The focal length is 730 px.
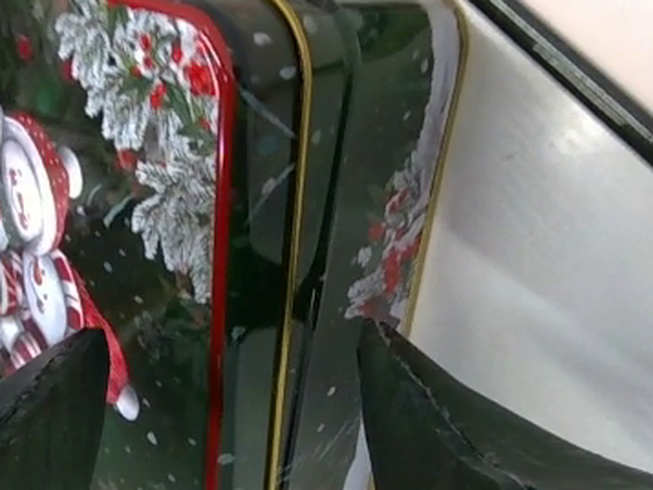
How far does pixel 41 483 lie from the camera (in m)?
0.100

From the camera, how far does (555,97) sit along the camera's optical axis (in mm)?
150

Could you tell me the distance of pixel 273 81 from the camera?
112 millimetres

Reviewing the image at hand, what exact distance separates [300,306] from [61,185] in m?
0.060

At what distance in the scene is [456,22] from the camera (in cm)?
15.3

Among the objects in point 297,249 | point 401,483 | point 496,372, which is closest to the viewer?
point 401,483

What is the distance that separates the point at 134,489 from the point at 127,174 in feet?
0.270

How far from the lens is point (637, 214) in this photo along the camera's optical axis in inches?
5.73

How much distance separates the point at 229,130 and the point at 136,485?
10.0 cm

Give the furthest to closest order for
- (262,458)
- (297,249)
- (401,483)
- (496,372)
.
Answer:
(496,372)
(262,458)
(297,249)
(401,483)

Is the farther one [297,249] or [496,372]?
[496,372]

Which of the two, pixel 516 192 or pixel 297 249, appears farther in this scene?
pixel 516 192

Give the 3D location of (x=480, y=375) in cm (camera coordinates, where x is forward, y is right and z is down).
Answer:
(17.8, 3.7, 3.1)

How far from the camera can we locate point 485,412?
3.81 inches

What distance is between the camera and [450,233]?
17.4 centimetres

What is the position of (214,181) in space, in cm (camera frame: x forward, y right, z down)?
(11.7, -1.8, -1.0)

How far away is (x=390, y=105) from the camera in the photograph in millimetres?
138

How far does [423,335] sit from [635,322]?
0.052 metres

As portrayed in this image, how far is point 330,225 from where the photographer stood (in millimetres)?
137

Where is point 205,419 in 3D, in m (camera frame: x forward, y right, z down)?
(0.142, -0.024, 0.035)

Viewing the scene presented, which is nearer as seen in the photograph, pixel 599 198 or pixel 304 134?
pixel 304 134

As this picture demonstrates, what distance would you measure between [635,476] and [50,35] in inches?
4.90
